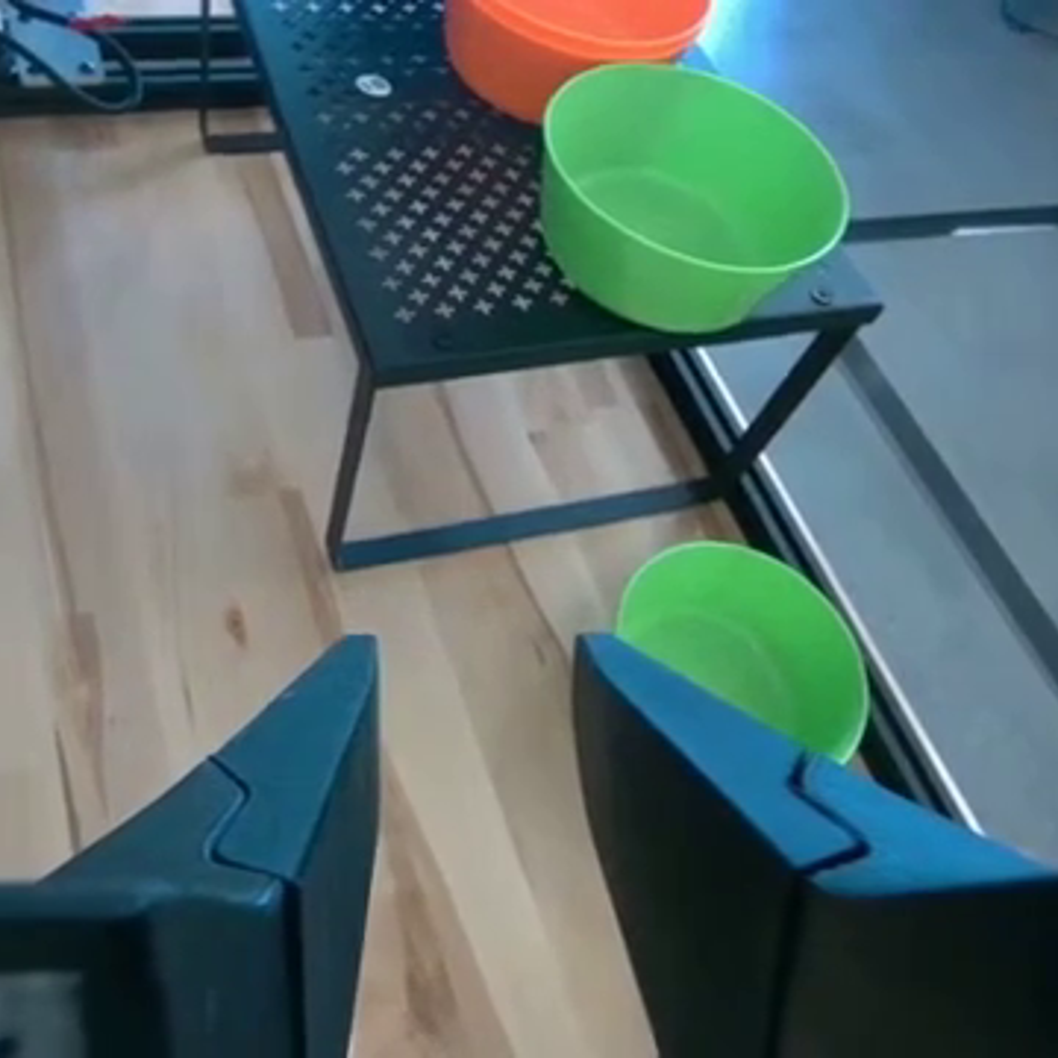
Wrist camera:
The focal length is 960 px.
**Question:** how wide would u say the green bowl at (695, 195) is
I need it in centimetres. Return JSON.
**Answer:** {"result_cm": 11.7}

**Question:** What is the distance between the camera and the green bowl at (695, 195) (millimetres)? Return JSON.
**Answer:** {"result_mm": 410}

